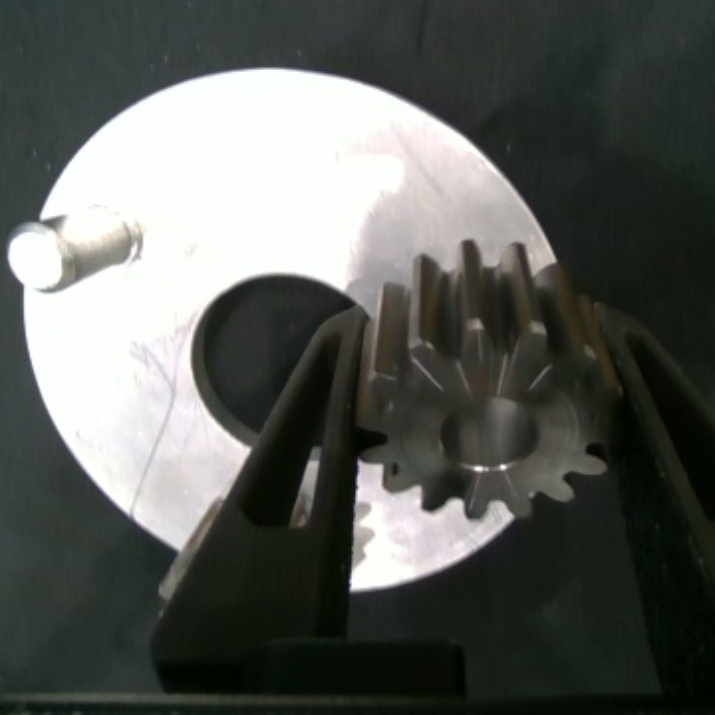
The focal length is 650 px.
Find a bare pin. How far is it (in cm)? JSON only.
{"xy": [70, 251], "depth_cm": 12.6}
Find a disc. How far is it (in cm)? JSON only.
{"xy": [229, 179], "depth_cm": 14.4}
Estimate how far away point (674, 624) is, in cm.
8.1
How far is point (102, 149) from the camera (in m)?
0.144
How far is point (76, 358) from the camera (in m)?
0.165
